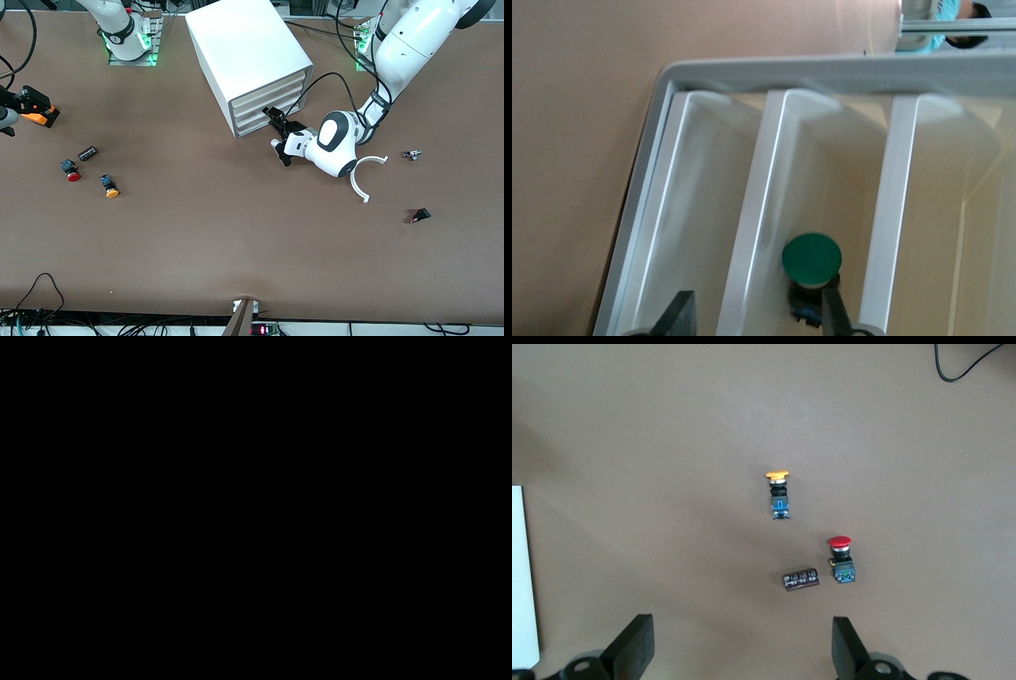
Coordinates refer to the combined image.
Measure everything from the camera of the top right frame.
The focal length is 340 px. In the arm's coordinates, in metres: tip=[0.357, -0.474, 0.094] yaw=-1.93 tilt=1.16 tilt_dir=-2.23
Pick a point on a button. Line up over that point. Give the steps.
Button: at (811, 266)
Where the gripper would land: (736, 298)
Gap right in the picture: about 0.057 m
Gap up in the picture: about -0.013 m (as if seen from straight overhead; perspective puts the point's pixel above the landing spot)
Picture right, in the arm's axes = (cos(yaw), sin(yaw)) = (cos(-1.93), sin(-1.93)) = (-0.352, -0.936)
Picture up, in the arm's axes = (-sin(yaw), cos(yaw)) = (0.936, -0.352)
Move = gap right * picture right + gap up * picture up = 0.057 * (-0.352, -0.936) + (-0.013) * (0.936, -0.352) = (-0.032, -0.049) m
New position = tip + move = (0.357, -0.474) + (-0.032, -0.049) = (0.325, -0.523) m
Length of the move = sqrt((-0.032)^2 + (-0.049)^2) = 0.059 m
Lined up before the move (within 0.02 m)? 0.059 >= 0.02, so no
